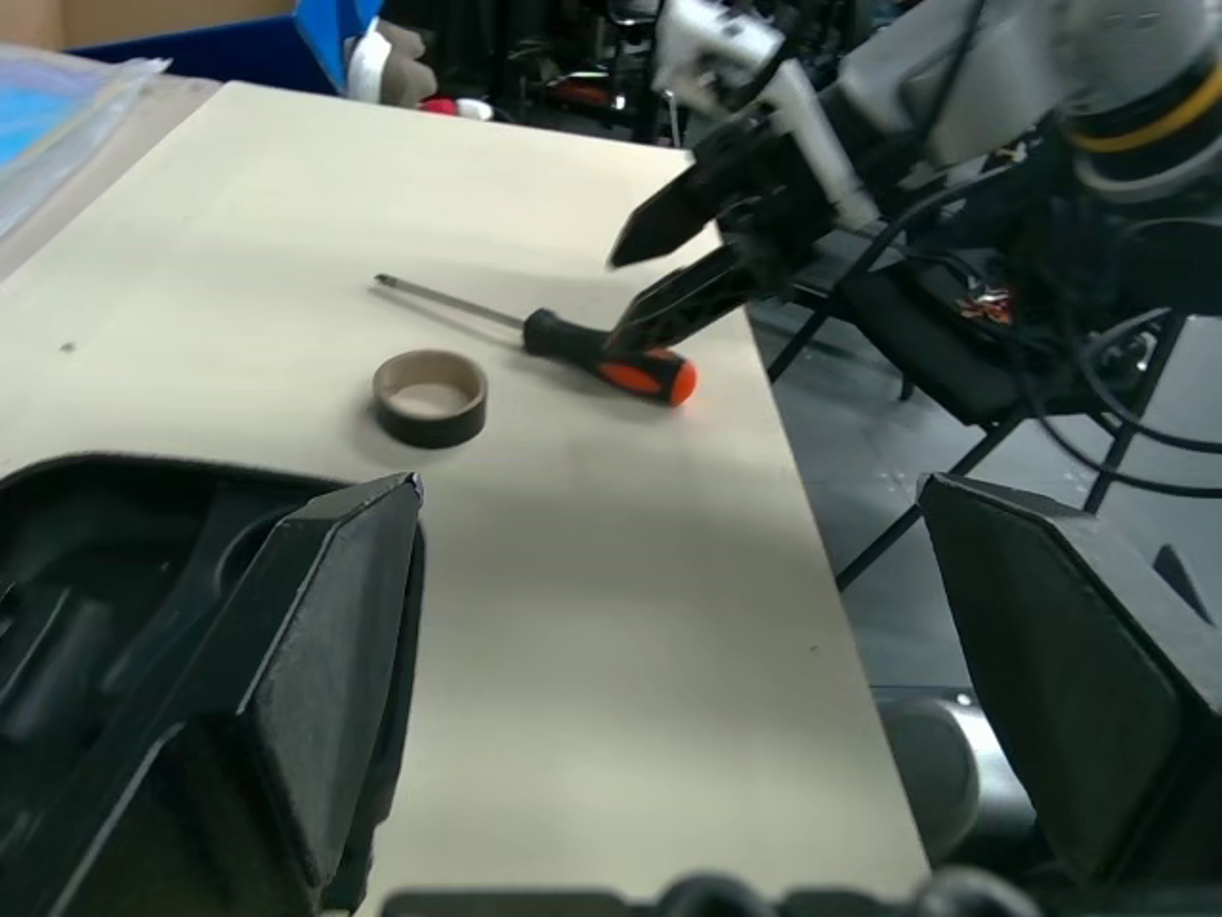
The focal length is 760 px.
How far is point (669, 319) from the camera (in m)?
0.34
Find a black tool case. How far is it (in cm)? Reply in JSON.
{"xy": [252, 801], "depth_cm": 6.1}
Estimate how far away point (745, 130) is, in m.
0.29
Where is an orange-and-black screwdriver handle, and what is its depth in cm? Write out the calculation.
Position in the image: (659, 377)
Endpoints: (524, 329), (694, 387)
Span in pixels = √((694 - 524)² + (387 - 329)²) = 180 px
Actual span ≈ 9.1 cm
Depth = focal length · actual span / span in pixels = 760 · 9.1 / 180 = 38.4 cm
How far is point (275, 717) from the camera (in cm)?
6.1
